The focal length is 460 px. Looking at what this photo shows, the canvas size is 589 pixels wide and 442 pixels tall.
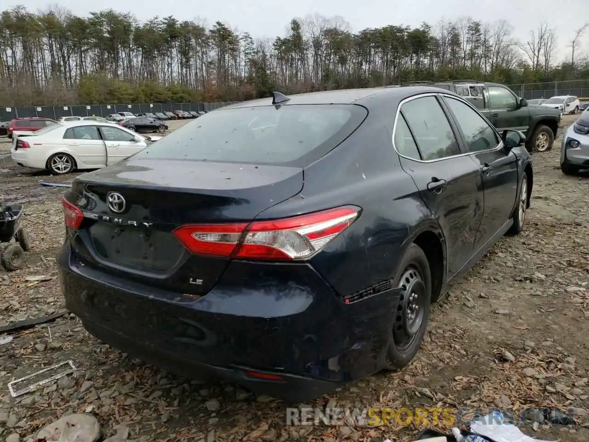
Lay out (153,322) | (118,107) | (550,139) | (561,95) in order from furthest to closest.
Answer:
(118,107) → (561,95) → (550,139) → (153,322)

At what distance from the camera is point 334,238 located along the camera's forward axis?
1.92 m

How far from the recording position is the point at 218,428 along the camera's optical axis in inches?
89.9

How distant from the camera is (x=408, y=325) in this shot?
254cm

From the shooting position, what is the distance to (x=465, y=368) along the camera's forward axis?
8.81 ft

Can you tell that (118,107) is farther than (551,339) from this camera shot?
Yes

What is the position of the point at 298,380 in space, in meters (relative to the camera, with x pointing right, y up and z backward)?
(0.02, -0.66, -1.89)

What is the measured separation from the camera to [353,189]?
2.12m

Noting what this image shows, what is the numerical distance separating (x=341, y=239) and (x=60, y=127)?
12330mm

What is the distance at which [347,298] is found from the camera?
6.41 ft

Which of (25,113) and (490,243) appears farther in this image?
(25,113)

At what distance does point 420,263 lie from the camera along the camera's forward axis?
8.37 feet

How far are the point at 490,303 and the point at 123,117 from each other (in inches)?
1980

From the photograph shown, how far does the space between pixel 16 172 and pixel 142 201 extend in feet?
44.3

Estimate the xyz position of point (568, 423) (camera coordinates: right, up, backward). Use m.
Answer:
(1.34, -0.99, -2.22)

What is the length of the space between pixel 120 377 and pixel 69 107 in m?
64.7

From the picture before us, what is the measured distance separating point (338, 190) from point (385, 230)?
1.02 feet

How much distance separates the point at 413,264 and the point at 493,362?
0.86 m

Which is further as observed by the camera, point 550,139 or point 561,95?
point 561,95

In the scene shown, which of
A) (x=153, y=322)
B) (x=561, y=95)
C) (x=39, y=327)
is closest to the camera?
(x=153, y=322)

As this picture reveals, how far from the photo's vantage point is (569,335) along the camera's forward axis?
3004 millimetres

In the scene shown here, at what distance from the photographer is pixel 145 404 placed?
250 cm

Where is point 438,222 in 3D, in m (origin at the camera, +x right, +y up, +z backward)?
(0.85, -0.01, -2.68)
